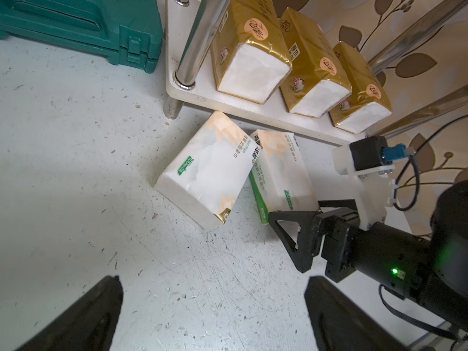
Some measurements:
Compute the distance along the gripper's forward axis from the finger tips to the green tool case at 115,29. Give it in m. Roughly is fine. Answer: 0.23 m
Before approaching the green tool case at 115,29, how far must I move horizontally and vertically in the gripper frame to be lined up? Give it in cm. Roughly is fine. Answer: 12 cm left; 13 cm up
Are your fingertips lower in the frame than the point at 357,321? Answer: no
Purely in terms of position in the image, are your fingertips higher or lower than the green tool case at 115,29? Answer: lower
